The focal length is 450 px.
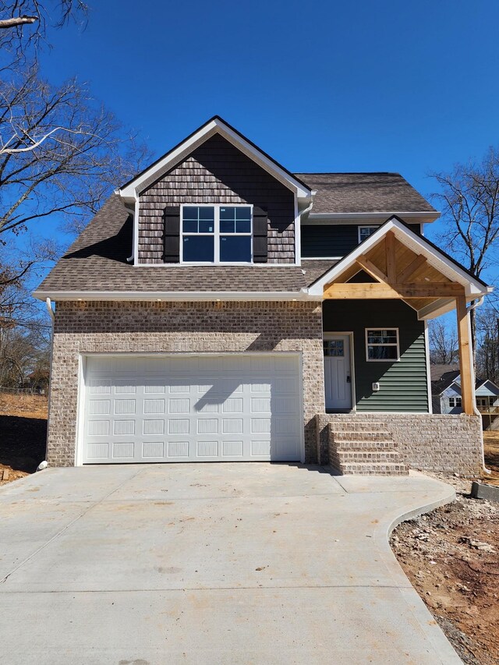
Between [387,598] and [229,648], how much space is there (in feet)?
4.52

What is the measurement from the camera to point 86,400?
9.62 m

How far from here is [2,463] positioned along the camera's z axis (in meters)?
9.95

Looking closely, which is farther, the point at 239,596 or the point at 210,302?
the point at 210,302

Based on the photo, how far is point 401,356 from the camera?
1229 centimetres

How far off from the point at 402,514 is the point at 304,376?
13.8 ft

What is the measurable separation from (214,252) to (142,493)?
233 inches

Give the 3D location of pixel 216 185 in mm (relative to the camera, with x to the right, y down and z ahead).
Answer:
(-807, -3589, 11078)

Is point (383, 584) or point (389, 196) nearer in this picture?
point (383, 584)

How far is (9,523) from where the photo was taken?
570cm

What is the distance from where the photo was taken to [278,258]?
10.9m

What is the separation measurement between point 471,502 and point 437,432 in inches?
102

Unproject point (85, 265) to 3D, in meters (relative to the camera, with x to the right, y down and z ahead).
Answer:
(-3.81, -1.56, 10.55)

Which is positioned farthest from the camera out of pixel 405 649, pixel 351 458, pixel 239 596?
pixel 351 458

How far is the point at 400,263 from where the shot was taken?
10945 millimetres

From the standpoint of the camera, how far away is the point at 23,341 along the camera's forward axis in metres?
37.6

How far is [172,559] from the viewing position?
4.45 metres

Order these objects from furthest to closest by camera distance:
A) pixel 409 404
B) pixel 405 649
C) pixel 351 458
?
pixel 409 404 → pixel 351 458 → pixel 405 649

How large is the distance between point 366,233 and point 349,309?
2.29 metres

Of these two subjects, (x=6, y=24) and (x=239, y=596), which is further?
(x=6, y=24)

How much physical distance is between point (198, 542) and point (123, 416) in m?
5.19

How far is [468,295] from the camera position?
31.5ft

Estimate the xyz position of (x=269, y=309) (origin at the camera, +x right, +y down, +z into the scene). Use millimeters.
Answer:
(430, -506, 9836)
